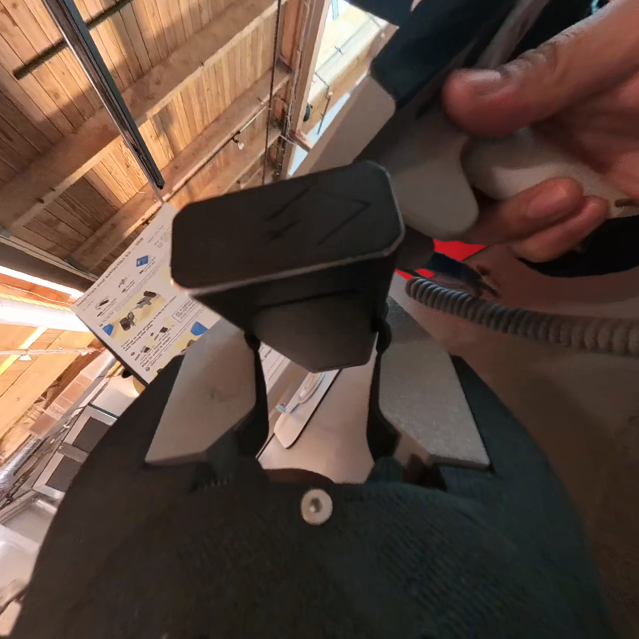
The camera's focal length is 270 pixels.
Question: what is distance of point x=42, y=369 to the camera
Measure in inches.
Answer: Roughly 167.5 inches.

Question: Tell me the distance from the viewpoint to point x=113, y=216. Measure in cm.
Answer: I'd say 368.2 centimetres.

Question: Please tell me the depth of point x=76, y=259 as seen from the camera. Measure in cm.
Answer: That's 352.4 centimetres.

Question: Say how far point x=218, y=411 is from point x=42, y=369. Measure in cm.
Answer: Around 609.3 centimetres.

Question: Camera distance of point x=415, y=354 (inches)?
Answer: I'd say 3.6 inches.

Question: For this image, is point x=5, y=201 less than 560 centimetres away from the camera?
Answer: yes

